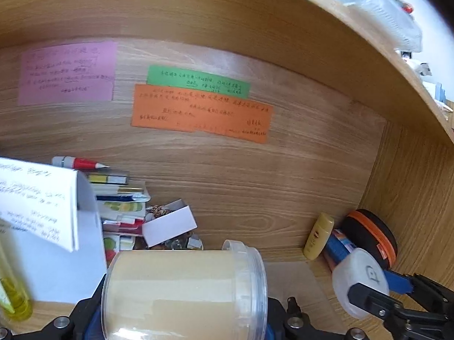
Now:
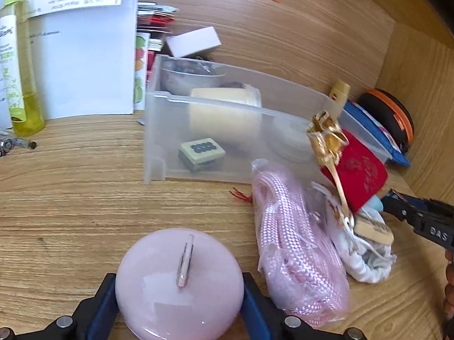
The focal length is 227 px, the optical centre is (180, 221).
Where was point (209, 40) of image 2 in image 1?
[185, 224]
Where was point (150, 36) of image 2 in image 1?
[121, 238]
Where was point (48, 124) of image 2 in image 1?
[35, 310]
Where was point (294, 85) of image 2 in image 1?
[270, 266]
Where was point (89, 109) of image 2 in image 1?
[71, 299]
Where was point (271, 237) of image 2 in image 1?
out of view
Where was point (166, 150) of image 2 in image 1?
out of view
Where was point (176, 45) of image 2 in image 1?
[152, 232]
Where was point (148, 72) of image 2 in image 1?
hidden
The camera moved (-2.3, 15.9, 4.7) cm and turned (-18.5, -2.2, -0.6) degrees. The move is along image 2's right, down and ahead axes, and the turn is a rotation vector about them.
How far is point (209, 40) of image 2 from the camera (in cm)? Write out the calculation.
Same point in image 1: (185, 224)
Lens distortion: too large to triangulate
Estimated depth: about 23.9 cm
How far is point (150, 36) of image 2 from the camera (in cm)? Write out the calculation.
Same point in image 1: (121, 238)
Lens distortion: too large to triangulate
Estimated depth: about 20.7 cm
